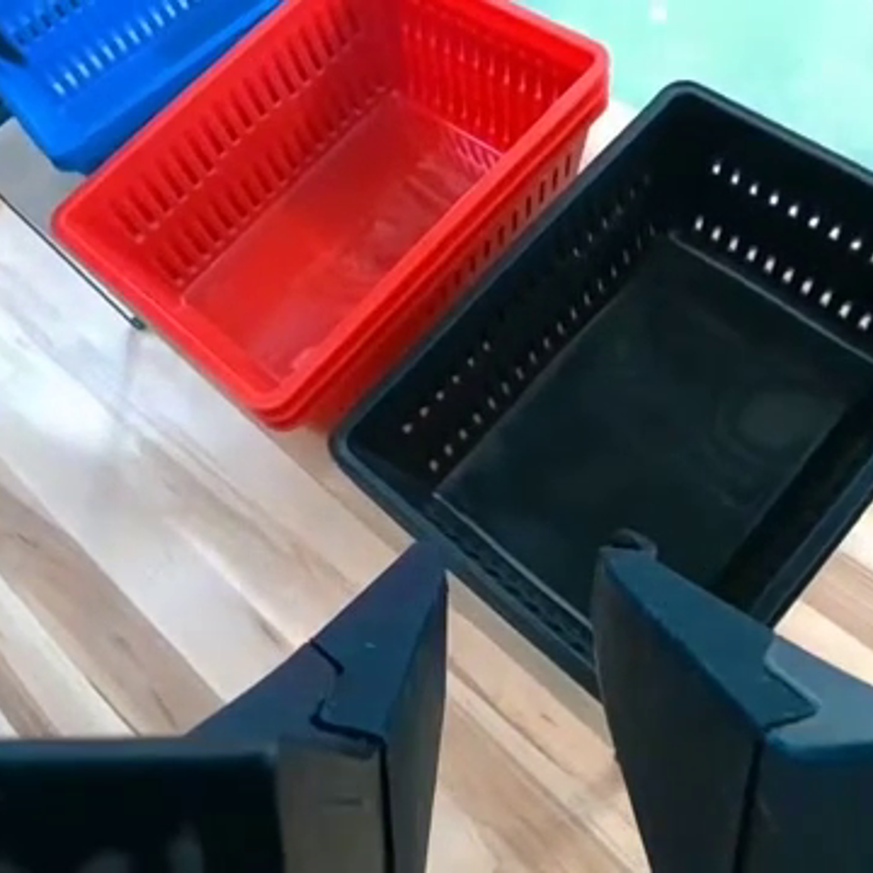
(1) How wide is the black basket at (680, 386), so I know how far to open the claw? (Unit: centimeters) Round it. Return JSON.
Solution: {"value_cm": 16}
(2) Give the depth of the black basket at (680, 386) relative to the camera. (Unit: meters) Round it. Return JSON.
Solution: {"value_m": 0.26}
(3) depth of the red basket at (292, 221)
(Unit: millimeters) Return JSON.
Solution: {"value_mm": 318}
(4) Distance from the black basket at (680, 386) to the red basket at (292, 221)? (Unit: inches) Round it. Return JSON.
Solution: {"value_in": 7}
